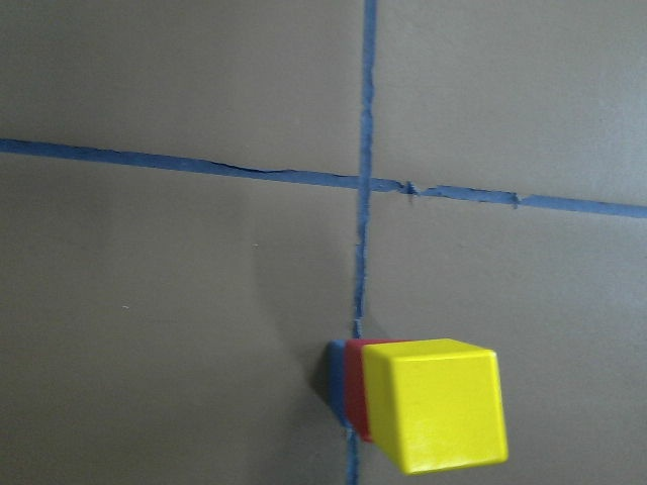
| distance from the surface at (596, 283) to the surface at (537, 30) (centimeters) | 22.8 |
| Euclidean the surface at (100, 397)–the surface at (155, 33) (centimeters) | 27.6 |
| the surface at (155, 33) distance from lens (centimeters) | 36.6 |
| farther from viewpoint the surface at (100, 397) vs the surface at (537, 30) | surface at (537, 30) |
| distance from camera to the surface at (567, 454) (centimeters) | 37.8 |
